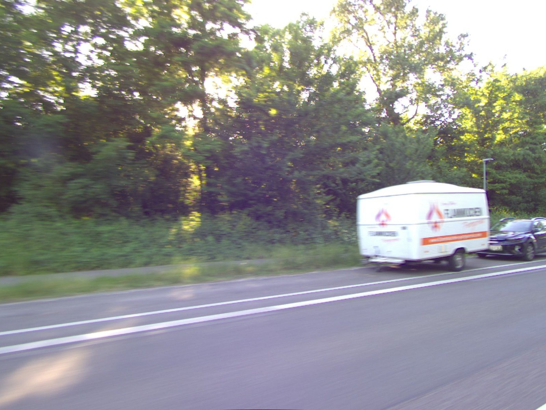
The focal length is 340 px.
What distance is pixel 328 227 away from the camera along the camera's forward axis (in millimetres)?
16535

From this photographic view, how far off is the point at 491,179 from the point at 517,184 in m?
2.61

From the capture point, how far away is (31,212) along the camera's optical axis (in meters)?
11.1

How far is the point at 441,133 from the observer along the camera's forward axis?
100 ft

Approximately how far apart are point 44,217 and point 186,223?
16.0ft

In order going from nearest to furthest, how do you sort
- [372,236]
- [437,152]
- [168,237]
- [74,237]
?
[372,236]
[74,237]
[168,237]
[437,152]

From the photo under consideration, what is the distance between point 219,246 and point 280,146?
5906mm

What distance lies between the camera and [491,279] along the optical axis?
796cm

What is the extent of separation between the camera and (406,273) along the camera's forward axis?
28.5ft

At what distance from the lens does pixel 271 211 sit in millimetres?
15654

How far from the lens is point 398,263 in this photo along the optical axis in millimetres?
10850

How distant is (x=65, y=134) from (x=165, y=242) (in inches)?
260

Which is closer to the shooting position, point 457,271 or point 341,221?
point 457,271

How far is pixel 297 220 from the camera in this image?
15561 mm

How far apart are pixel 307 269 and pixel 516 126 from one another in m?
36.7

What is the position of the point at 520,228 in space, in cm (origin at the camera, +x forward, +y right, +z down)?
(1263, 913, 84)

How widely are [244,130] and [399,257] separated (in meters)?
8.35

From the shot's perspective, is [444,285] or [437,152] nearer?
[444,285]

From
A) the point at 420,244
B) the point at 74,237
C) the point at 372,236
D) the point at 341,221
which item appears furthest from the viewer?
the point at 341,221

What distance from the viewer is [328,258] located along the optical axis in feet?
35.6

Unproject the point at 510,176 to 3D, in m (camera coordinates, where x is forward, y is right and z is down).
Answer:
(31.05, 21.49, -2.46)

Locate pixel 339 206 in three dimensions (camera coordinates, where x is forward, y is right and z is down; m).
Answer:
(25.13, 4.92, 0.08)

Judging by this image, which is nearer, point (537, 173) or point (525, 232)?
point (525, 232)
